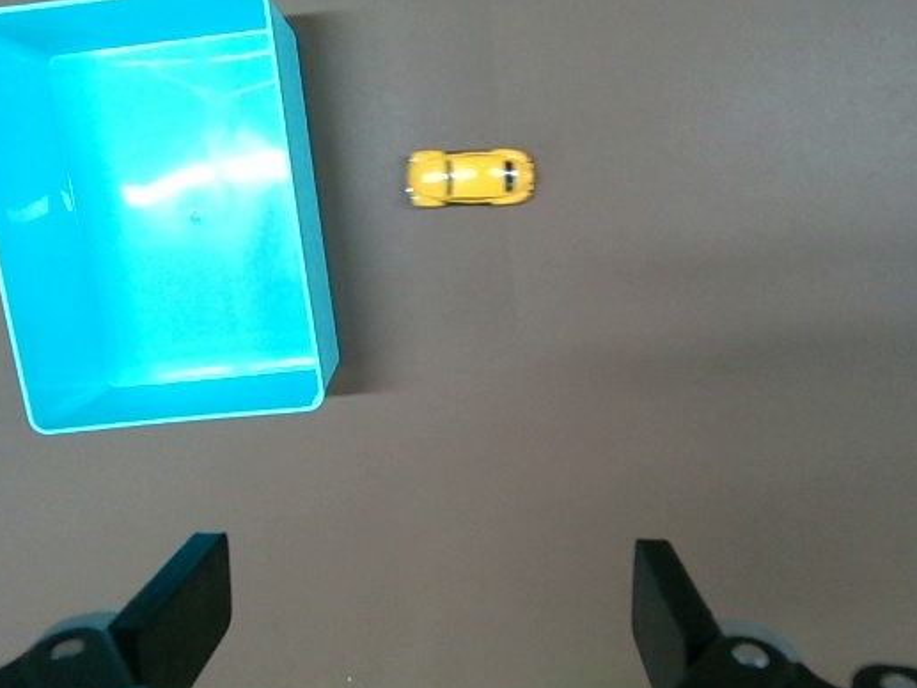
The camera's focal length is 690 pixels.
The distance from the turquoise bin at (137, 125) to the yellow car at (444, 178) is 27.6 centimetres.
The true width of the yellow car is 4.2 centimetres.
Judging from the image, the yellow car is about 10.8 centimetres long.
Looking through the camera, the yellow car is about 57.2 centimetres away.
